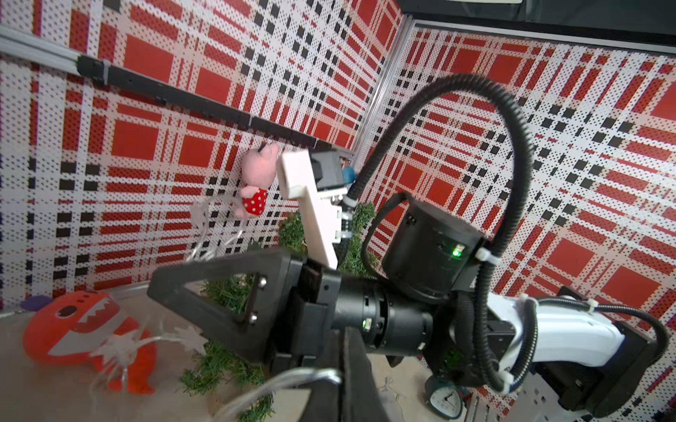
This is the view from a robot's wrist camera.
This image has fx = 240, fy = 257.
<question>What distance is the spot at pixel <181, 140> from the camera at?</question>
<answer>approximately 536 mm</answer>
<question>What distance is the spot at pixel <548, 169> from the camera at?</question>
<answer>approximately 631 mm</answer>
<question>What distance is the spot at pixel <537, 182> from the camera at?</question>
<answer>approximately 645 mm</answer>
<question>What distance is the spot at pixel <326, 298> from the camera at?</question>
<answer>approximately 143 mm</answer>
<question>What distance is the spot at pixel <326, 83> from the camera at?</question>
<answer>approximately 735 mm</answer>
